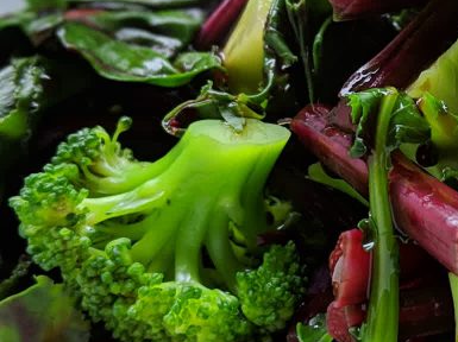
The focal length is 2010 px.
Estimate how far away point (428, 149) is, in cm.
32.7
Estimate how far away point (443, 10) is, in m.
0.342
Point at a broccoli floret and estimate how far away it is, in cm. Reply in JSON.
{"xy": [165, 238], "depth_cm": 33.8}
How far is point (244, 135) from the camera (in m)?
0.335
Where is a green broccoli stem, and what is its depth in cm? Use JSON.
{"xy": [383, 259], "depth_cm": 31.2}
